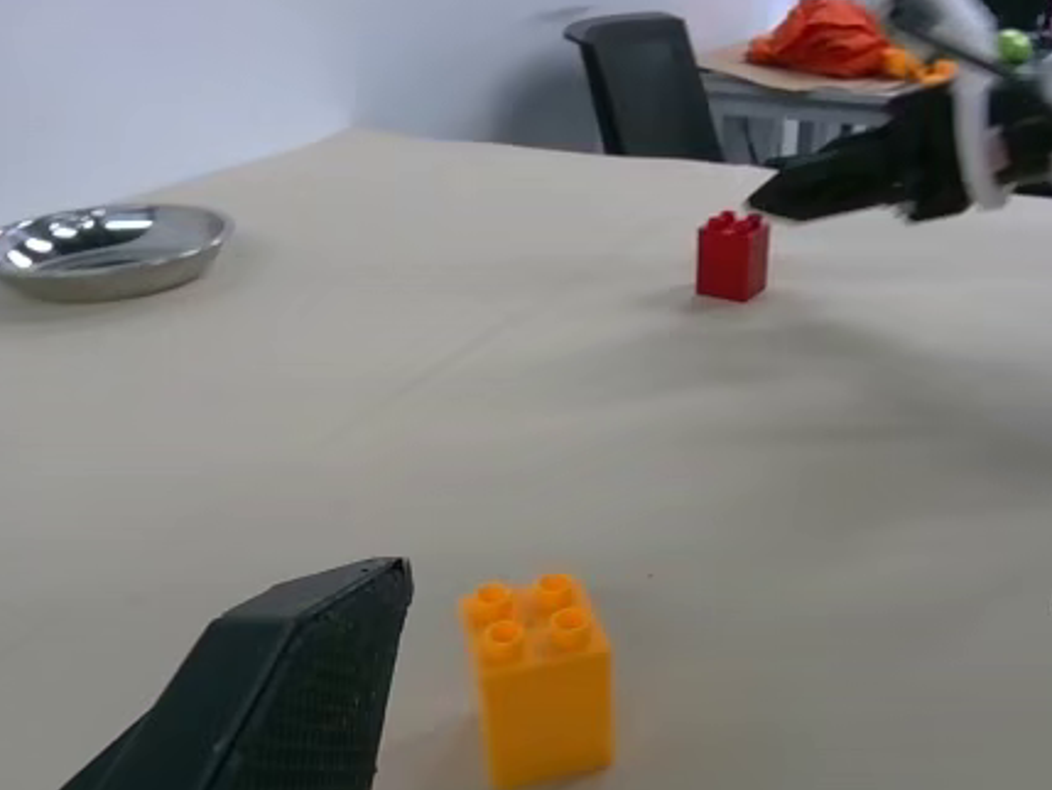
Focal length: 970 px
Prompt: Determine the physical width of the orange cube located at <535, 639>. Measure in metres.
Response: Probably around 0.030 m.

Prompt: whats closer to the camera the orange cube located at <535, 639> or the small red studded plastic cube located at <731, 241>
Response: Looks like the orange cube.

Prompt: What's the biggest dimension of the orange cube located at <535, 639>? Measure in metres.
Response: Estimated 0.047 m.

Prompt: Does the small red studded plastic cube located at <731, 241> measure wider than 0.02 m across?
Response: yep

